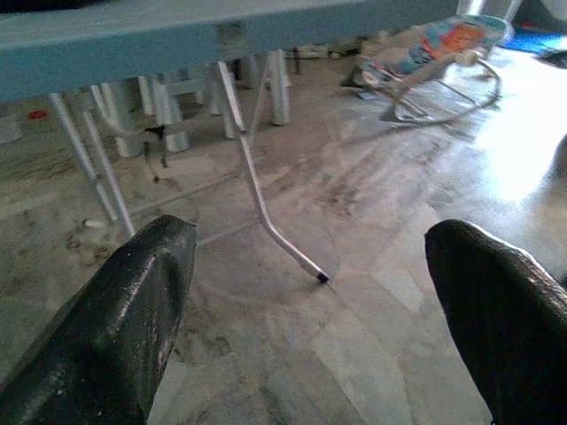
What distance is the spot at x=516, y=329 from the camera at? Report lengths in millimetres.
Depth: 66 mm.
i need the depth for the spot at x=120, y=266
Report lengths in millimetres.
Looks like 69 mm.
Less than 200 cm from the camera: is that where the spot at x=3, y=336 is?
yes
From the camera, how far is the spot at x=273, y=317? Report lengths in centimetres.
95.2 cm or so.
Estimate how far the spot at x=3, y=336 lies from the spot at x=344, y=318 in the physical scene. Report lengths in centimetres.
They're about 88.4 cm apart.
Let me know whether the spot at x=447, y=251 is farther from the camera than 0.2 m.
no
